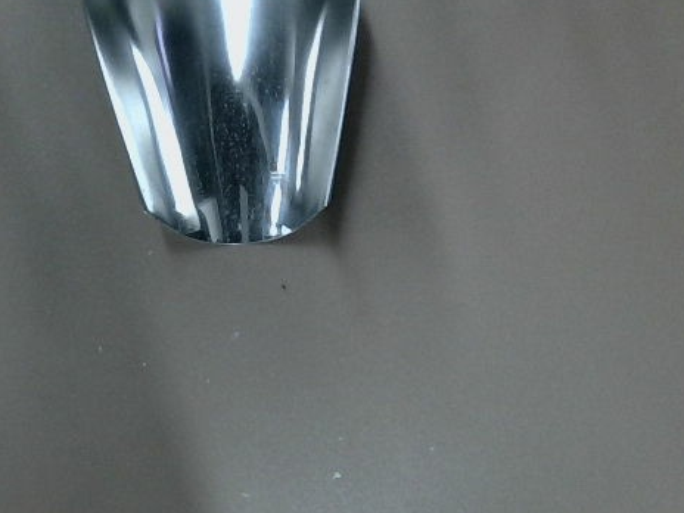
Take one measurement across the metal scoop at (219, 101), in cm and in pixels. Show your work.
Physical size: about 8.3 cm
Endpoints: (112, 101), (344, 101)
Size in pixels = 344 - 112 = 232 px
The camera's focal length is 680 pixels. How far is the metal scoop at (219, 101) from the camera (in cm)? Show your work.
Depth = focal length * physical size / size in pixels = 680 * 8.3 / 232 = 24.3 cm
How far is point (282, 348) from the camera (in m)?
0.276
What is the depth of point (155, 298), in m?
0.276
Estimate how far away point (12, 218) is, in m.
0.275
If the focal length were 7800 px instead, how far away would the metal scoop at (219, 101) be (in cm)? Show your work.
Depth = focal length * physical size / size in pixels = 7800 * 8.3 / 232 = 279.1 cm
